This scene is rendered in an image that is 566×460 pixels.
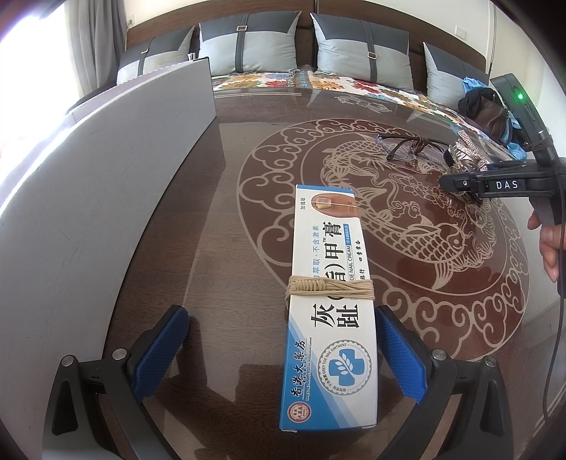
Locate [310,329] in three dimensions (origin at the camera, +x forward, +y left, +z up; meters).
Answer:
(0.085, -0.014, -0.035)

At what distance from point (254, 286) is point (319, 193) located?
2.81 inches

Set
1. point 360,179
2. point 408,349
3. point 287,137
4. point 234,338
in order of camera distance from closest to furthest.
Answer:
1. point 408,349
2. point 234,338
3. point 360,179
4. point 287,137

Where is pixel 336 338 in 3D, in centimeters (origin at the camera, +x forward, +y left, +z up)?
(8.3, -2.5, -3.9)

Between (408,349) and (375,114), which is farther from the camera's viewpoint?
(375,114)

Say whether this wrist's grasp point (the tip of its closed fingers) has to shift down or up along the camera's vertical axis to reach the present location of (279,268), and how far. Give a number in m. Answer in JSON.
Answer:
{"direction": "up", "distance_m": 0.021}

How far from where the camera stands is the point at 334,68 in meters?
0.792

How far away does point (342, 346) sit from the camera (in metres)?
0.080

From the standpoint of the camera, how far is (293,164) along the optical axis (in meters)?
0.195

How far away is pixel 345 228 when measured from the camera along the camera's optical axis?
119mm

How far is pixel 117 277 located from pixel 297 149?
201 mm

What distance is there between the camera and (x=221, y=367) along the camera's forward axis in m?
0.096

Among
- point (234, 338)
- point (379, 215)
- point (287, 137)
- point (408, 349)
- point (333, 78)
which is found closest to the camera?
point (408, 349)

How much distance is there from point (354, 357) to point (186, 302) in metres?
0.095

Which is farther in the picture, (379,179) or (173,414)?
(379,179)

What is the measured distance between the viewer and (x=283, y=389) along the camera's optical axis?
7.1cm

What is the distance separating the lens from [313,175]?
0.186 metres

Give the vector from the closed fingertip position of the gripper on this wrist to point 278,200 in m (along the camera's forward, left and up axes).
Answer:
(0.036, -0.001, 0.069)

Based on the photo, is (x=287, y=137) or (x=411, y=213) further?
(x=287, y=137)

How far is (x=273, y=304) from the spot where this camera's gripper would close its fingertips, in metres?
0.013

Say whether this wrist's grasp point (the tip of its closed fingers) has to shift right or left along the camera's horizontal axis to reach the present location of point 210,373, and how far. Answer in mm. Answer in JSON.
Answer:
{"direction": "left", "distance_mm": 34}

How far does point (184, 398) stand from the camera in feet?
0.278

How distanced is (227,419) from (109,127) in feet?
0.588

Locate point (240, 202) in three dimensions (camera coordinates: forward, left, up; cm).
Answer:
(16.5, 2.9, 3.3)

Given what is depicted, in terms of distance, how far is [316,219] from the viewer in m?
0.123

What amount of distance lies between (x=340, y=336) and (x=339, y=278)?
2.9 cm

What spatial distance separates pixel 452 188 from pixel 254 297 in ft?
0.705
